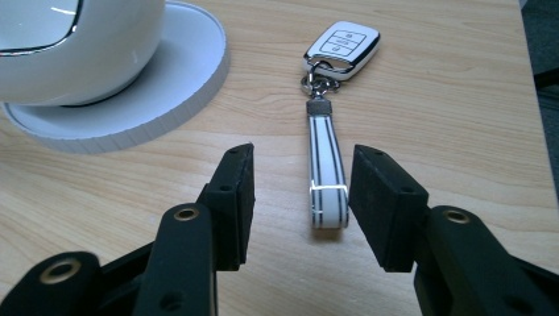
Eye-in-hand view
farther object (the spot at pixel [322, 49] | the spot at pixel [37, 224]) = spot at pixel [322, 49]
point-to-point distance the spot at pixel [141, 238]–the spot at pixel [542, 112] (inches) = 53.1
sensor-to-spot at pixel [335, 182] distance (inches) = 5.5
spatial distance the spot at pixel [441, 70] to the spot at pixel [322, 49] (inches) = 3.6
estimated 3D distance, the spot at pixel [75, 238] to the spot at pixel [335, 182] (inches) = 5.6
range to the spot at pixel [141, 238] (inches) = 6.0
